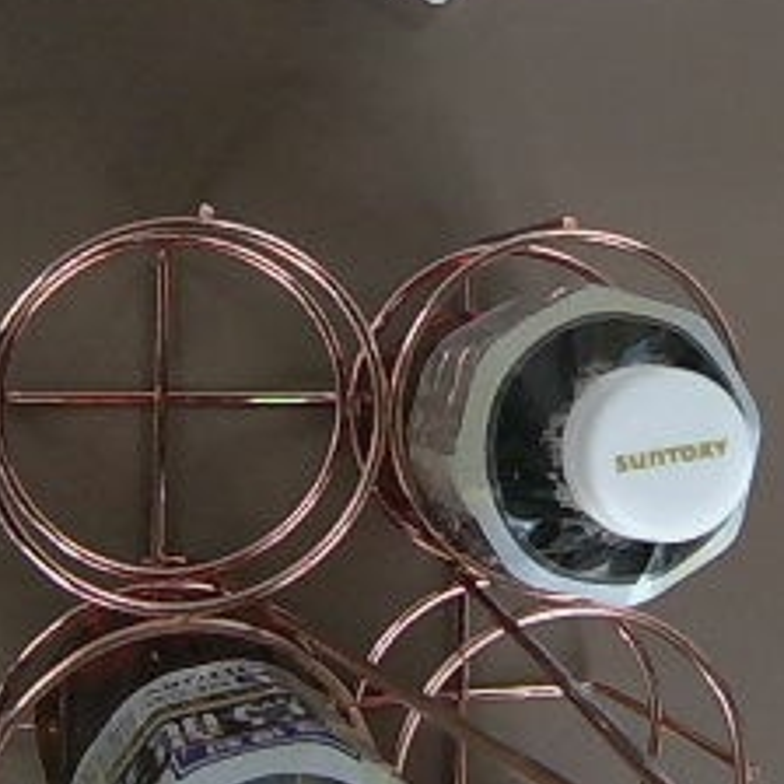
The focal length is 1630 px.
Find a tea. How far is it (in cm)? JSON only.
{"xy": [617, 439], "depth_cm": 27.6}
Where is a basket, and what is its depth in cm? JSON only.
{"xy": [166, 379], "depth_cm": 46.2}
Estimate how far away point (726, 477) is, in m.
0.279
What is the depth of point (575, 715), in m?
0.491
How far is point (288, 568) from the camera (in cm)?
46.8
